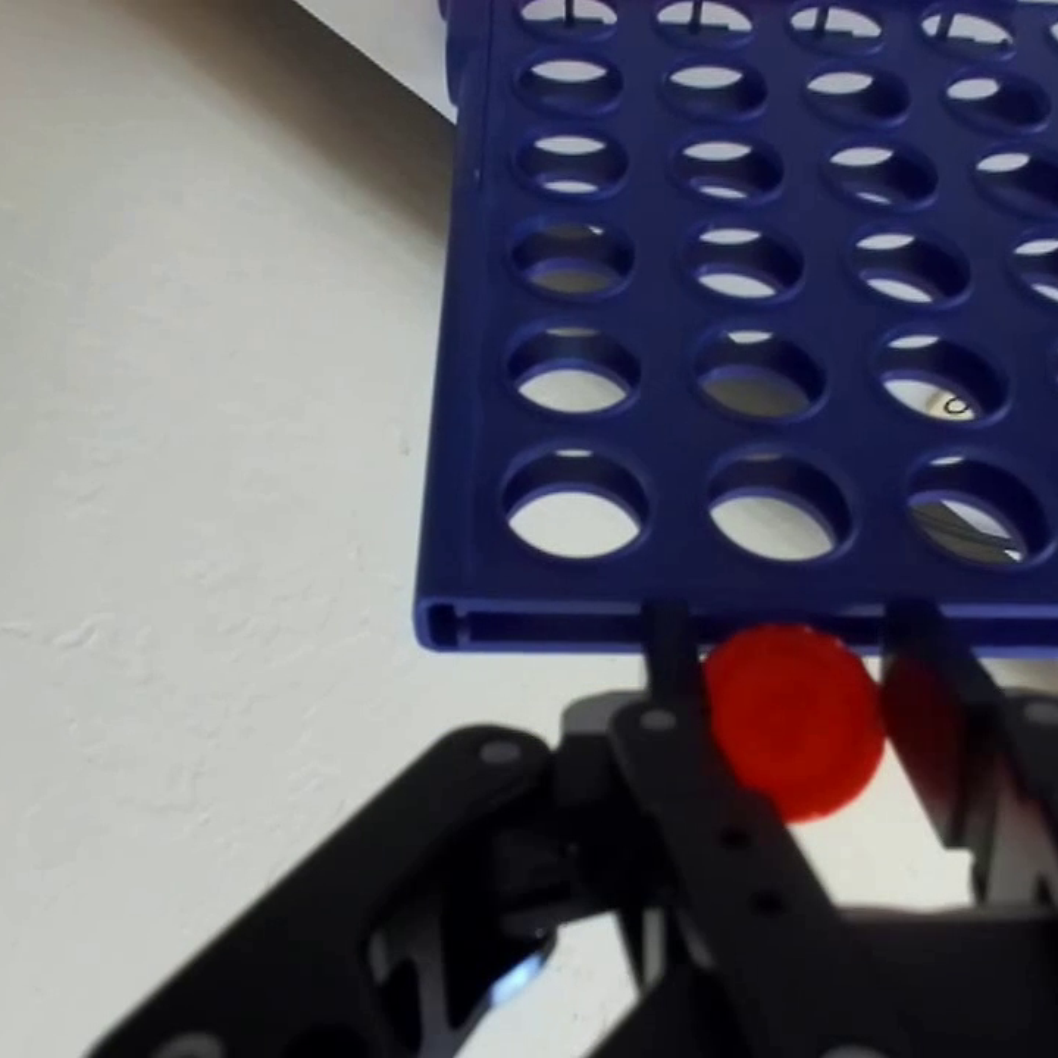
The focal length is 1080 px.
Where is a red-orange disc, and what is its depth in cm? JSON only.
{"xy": [800, 732], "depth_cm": 15.3}
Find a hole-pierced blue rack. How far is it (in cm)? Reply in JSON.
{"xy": [1021, 288], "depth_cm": 21.6}
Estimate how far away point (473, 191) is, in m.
0.224
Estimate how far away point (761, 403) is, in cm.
20.7
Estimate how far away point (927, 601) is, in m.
0.162
